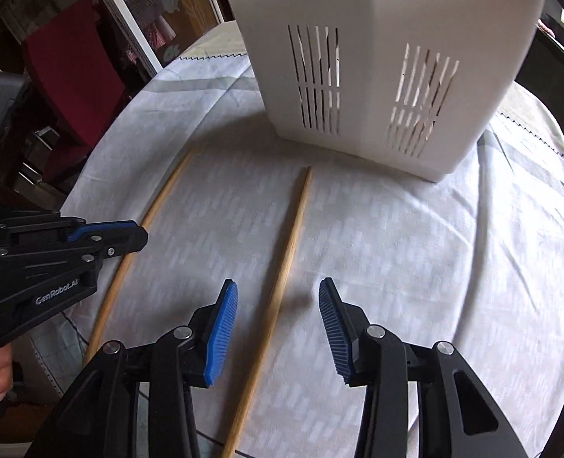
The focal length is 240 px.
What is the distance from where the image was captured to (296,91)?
124mm

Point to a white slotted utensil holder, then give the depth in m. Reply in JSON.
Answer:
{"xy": [375, 67], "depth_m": 0.087}

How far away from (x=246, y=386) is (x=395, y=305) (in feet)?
0.324

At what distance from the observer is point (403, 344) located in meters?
0.069

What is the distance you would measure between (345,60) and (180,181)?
0.148 m

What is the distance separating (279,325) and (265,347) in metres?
0.015

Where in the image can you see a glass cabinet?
[151, 12]

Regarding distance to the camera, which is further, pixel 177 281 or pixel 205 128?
pixel 205 128

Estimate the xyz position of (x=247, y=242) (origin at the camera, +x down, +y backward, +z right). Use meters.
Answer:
(0.009, -0.153, -0.022)

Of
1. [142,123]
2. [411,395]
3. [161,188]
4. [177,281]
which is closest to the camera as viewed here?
[411,395]

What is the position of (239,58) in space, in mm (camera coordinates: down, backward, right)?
(-207, -238, -50)

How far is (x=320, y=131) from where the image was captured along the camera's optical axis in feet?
0.491

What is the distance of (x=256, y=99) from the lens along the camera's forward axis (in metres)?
0.201

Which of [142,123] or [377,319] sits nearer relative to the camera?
[377,319]

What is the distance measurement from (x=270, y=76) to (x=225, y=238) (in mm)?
105

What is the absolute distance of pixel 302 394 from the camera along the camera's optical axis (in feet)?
0.376

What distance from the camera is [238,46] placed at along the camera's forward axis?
0.253 metres

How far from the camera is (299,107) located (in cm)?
13.7

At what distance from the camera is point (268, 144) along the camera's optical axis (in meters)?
0.178
